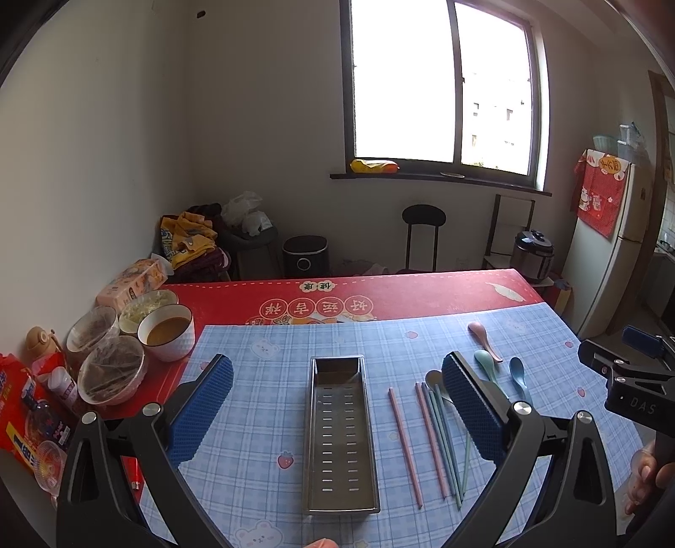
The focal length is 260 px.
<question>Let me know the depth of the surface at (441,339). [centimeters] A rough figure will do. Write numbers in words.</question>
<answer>fifty-three centimetres</answer>
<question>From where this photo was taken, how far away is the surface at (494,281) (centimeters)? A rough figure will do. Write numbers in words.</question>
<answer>seventy-two centimetres</answer>
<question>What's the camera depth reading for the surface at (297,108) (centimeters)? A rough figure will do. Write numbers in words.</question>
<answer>one hundred ten centimetres</answer>
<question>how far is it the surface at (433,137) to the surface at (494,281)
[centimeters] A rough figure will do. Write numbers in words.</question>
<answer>one hundred five centimetres</answer>
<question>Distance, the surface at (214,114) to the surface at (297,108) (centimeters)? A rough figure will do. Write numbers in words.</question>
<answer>forty-five centimetres</answer>
